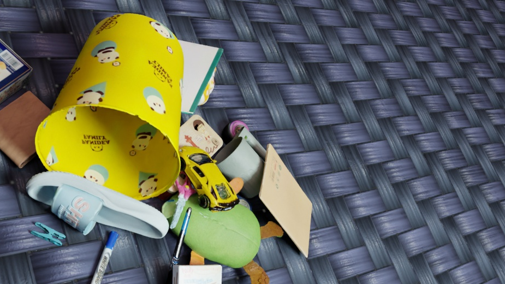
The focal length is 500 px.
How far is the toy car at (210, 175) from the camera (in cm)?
90.9
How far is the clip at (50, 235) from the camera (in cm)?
83.5
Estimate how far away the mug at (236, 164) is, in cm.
104.1
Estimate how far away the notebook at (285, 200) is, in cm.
103.7
